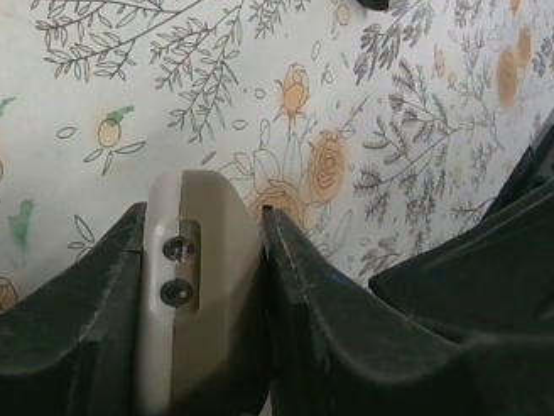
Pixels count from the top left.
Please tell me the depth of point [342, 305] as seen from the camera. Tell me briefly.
The estimated depth of point [342, 305] from the camera is 0.092 m.
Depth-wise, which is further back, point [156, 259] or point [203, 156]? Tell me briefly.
Of point [156, 259] and point [203, 156], the one with the larger depth is point [203, 156].
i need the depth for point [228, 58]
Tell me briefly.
Point [228, 58] sits 0.219 m from the camera.
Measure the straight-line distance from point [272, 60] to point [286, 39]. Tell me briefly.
The actual distance between point [272, 60] and point [286, 39] is close to 0.011 m.
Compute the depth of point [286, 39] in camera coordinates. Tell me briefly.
The camera is separated from point [286, 39] by 0.243 m.
